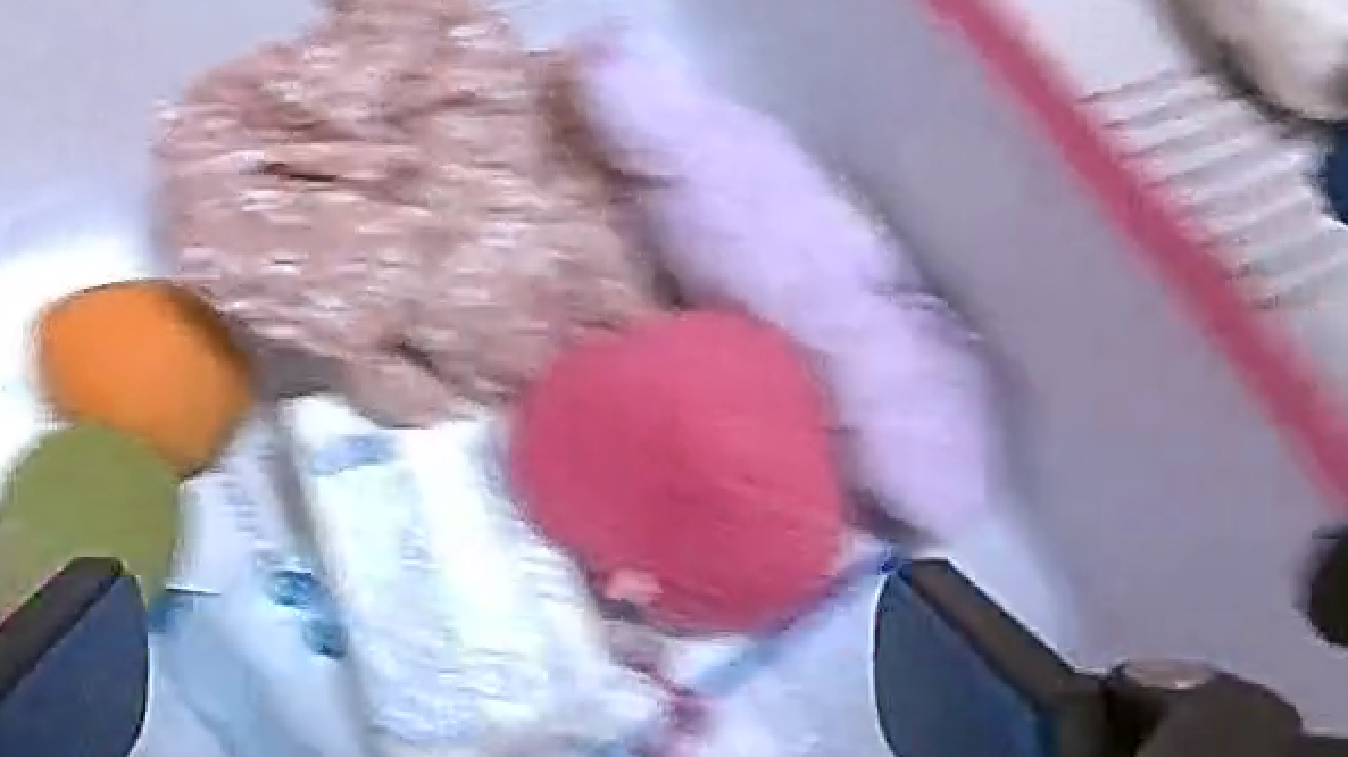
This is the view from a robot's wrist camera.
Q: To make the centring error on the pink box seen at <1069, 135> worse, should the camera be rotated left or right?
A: left
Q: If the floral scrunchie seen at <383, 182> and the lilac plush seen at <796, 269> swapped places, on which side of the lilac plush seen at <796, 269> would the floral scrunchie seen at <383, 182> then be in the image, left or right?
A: right
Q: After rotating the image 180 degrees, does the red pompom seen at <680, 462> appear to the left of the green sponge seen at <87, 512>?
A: yes
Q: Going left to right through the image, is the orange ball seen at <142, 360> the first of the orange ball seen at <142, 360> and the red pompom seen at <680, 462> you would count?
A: yes
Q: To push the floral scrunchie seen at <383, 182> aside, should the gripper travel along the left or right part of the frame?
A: left
